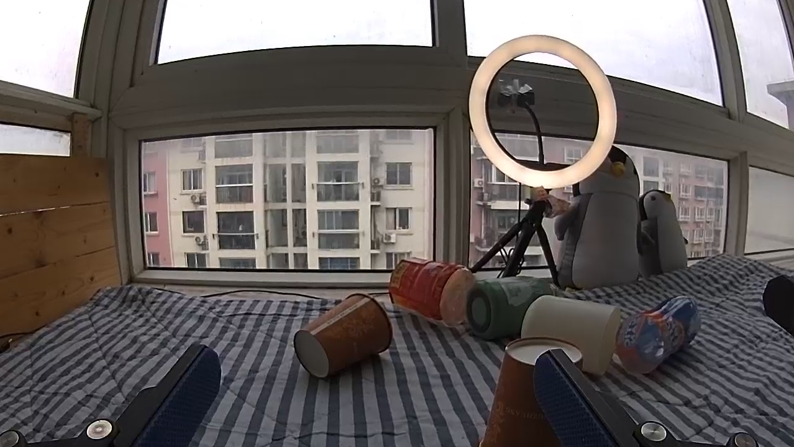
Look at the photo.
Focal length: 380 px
Is the brown paper cup at (353, 331)'s width under 100 millimetres? Yes or no?

yes

What's the physical length of the brown paper cup at (353, 331) in millimetres? Reply in plain English.

It measures roughly 102 millimetres.

how long is the thing, the red can at (429, 288)
(in millimetres) Reply in plain English.

Maybe 109 millimetres.

How wide does the red can at (429, 288) measure in millimetres? Reply in plain English.

Something like 73 millimetres.

